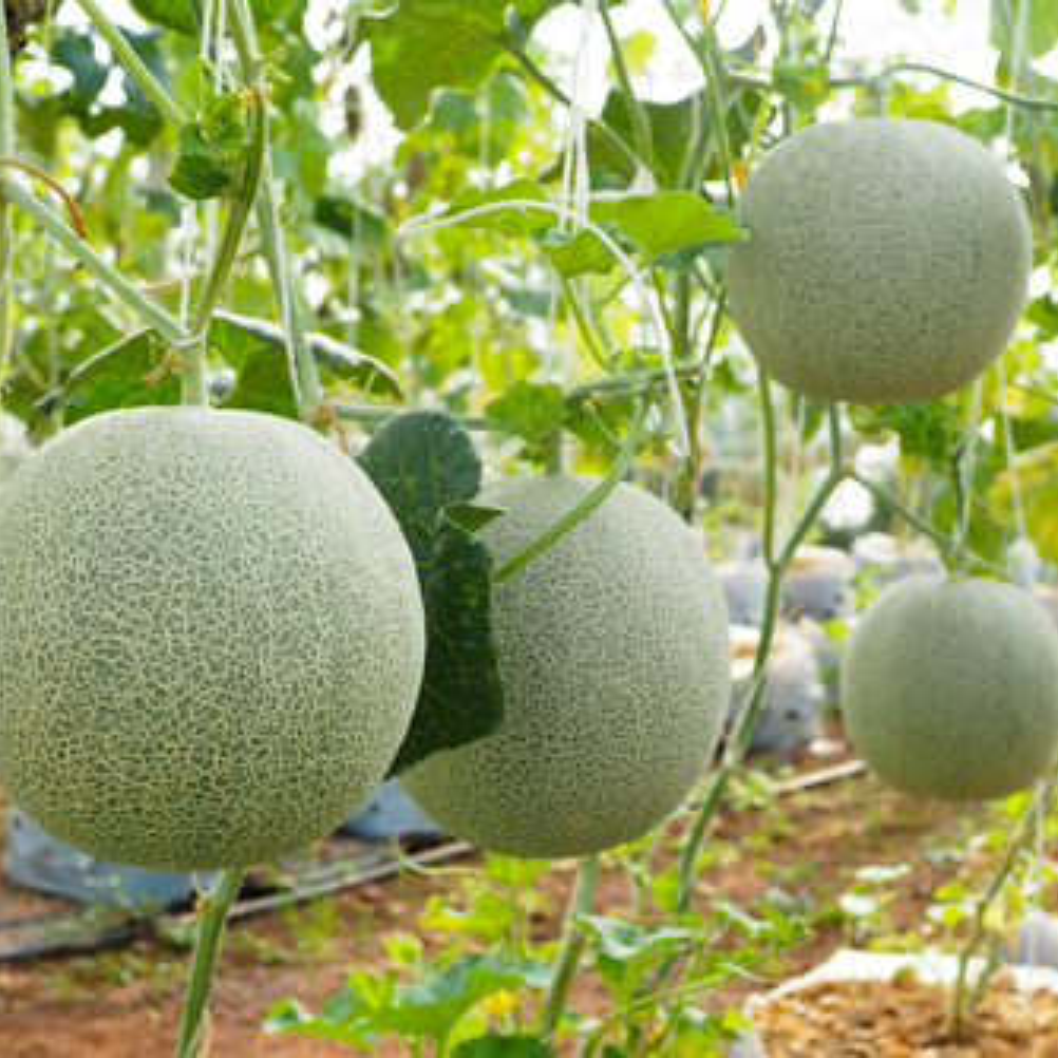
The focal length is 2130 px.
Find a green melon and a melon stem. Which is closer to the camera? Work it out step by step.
Green melon: pixel (188, 638), depth ≈ 61.8 cm
Melon stem: pixel (568, 945), depth ≈ 100.0 cm
Depths: 61.8 < 100.0
Closer to the camera: green melon
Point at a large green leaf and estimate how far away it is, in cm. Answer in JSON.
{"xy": [445, 571], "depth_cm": 68.4}
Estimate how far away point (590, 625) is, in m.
0.735
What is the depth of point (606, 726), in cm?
73.5
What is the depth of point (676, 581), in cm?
74.9
